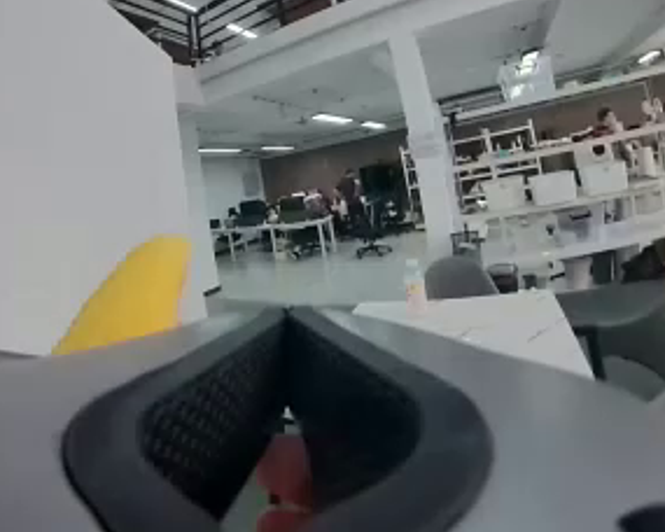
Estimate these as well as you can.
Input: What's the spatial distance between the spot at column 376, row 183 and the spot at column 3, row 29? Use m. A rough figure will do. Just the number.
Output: 6.6
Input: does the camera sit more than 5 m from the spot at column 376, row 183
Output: yep
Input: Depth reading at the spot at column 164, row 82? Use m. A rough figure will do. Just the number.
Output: 1.5
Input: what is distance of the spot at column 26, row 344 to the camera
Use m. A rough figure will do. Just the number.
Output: 0.9
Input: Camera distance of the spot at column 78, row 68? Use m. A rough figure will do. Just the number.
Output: 1.0
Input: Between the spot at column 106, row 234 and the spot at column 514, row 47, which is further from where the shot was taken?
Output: spot at column 514, row 47
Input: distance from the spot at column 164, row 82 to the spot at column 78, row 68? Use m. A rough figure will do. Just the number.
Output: 0.5
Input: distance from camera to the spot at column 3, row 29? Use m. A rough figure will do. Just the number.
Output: 0.7
